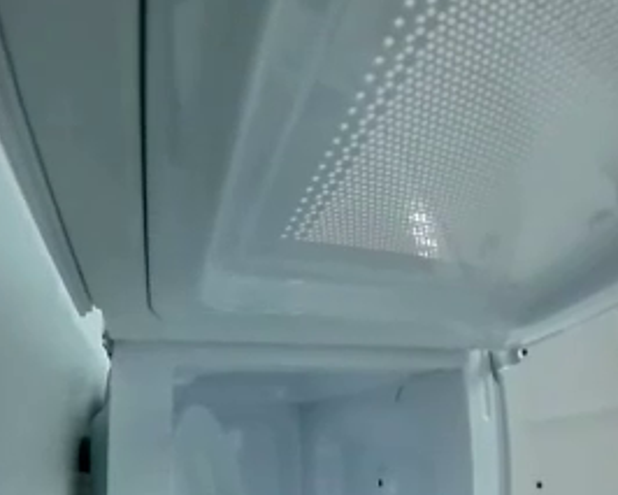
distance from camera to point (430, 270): 0.13 meters.
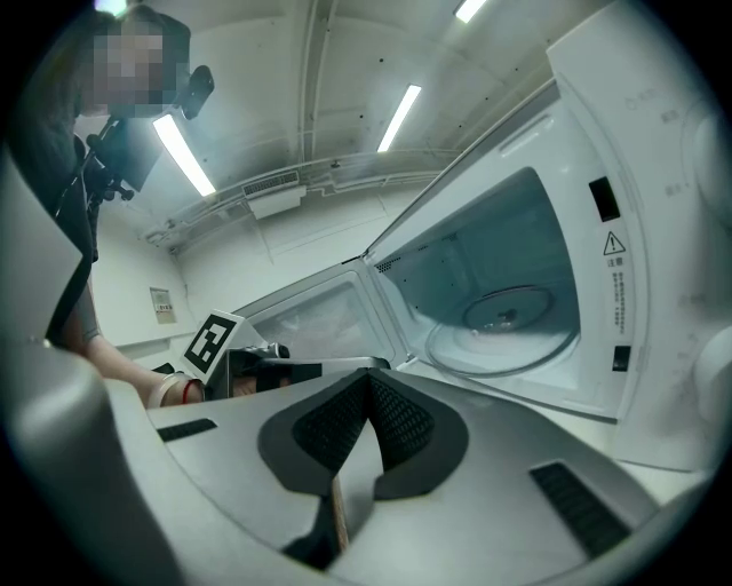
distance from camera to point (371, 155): 2.76 meters.
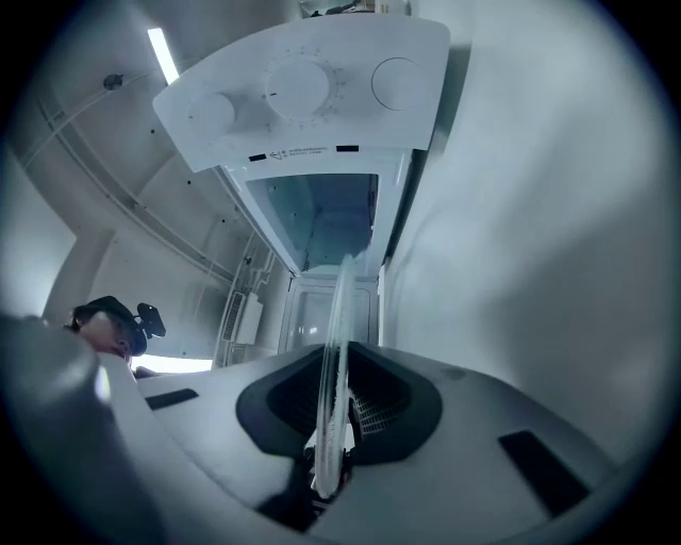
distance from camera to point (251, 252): 3.27 meters.
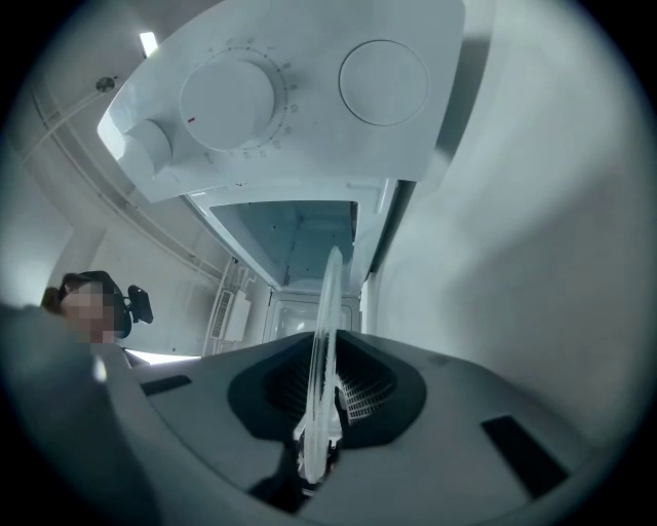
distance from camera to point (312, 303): 0.38 meters.
